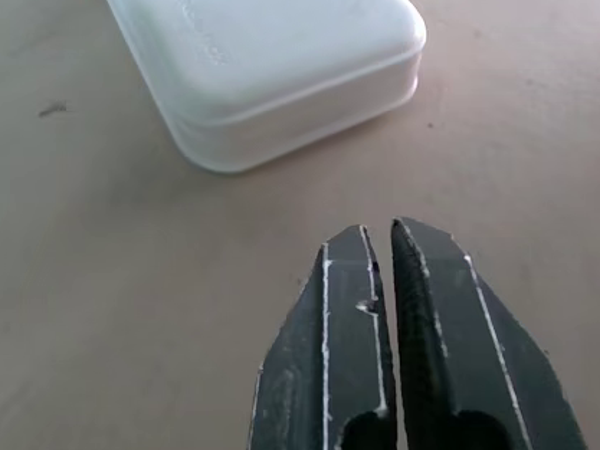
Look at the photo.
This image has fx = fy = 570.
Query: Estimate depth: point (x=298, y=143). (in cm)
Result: 15.2 centimetres or so.
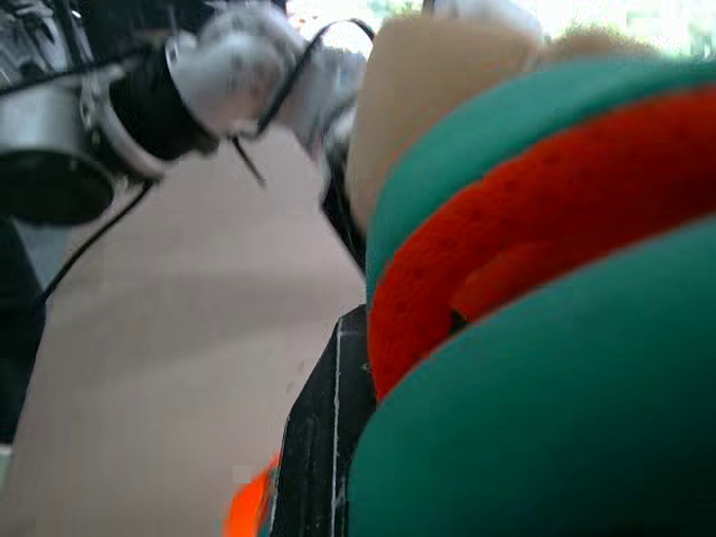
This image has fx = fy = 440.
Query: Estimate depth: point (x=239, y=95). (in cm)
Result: 24.6 centimetres or so.
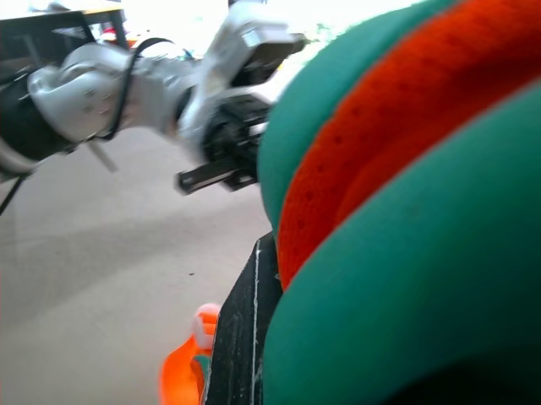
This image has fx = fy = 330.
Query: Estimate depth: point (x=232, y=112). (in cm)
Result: 20.5 centimetres or so.
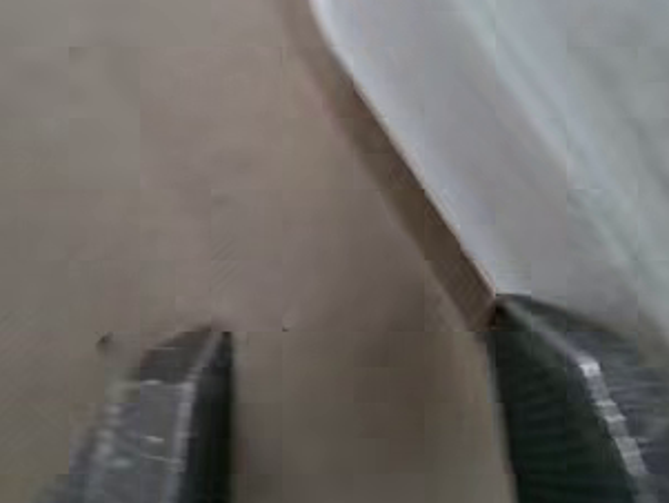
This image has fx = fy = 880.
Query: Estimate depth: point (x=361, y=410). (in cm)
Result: 10.6 centimetres or so.
